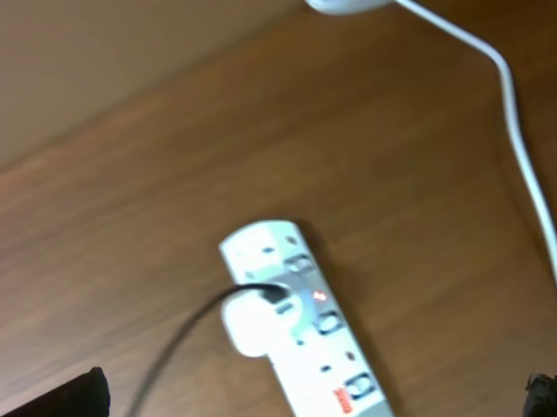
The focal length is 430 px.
finger-to-white adapter @ (x=292, y=331) gap:
23 cm
